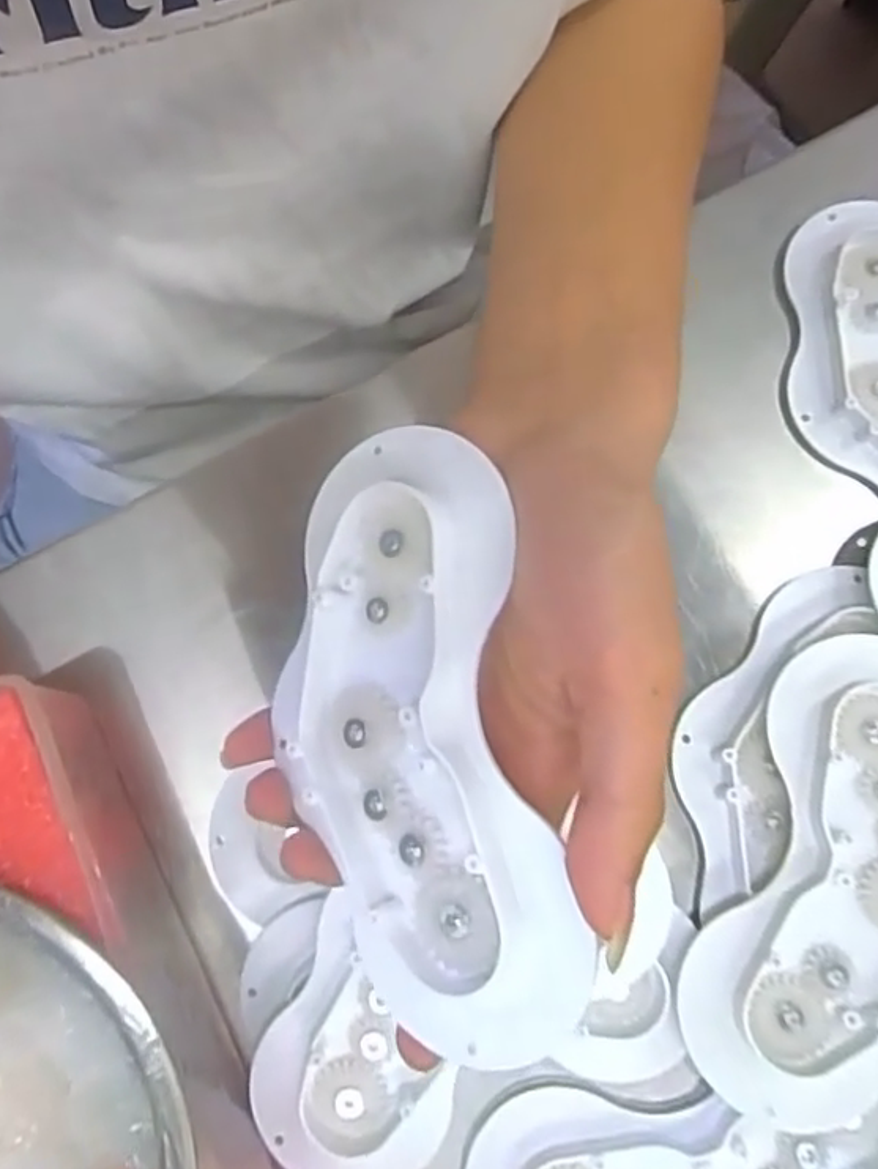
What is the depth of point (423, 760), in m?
0.218
